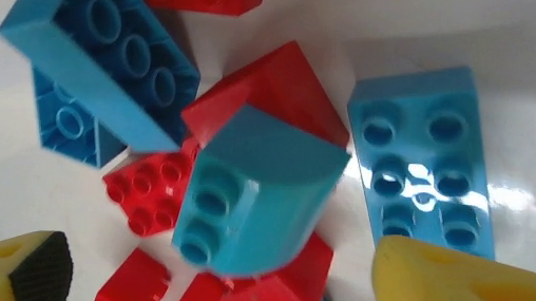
Question: In standard image pixel coordinates, would the check x(the light blue brick at x=79, y=19) > x(the light blue lego at x=417, y=129) pass?
Answer: No

Question: Interpolating halfway from the light blue lego at x=417, y=129 toward the light blue brick at x=79, y=19, is the new point to the right or left of where you started?
Answer: Left

